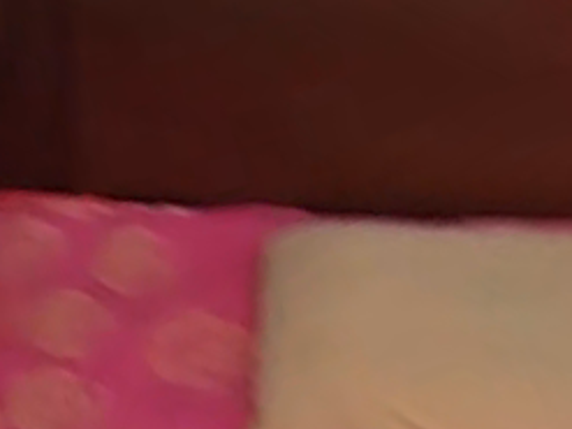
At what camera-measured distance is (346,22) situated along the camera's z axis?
136.0 centimetres

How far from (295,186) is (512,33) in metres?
0.288

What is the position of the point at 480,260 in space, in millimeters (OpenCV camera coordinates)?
(179, 42, 1232)

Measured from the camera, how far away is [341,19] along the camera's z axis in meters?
1.359

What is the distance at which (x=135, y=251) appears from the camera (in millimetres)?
1254

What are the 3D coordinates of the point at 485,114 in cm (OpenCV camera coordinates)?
(20.8, -10.4, 138.3)

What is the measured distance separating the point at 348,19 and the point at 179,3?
178 mm

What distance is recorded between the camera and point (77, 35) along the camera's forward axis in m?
1.417

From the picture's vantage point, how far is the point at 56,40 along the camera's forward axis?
56.44 inches

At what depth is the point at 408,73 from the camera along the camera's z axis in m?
1.379

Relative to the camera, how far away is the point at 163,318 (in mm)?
1203

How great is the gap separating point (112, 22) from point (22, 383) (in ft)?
1.465

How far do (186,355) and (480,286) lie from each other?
272 mm

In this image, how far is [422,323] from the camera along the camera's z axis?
1.169 meters

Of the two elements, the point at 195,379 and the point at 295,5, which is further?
the point at 295,5

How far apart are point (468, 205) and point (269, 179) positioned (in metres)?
0.216

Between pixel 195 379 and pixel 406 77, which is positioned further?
pixel 406 77

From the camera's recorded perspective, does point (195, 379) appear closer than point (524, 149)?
Yes

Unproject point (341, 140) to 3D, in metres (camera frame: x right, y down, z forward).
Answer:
(0.060, -0.080, 1.422)

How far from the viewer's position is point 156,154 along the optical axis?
1456 mm

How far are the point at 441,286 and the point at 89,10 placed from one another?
1.620 ft
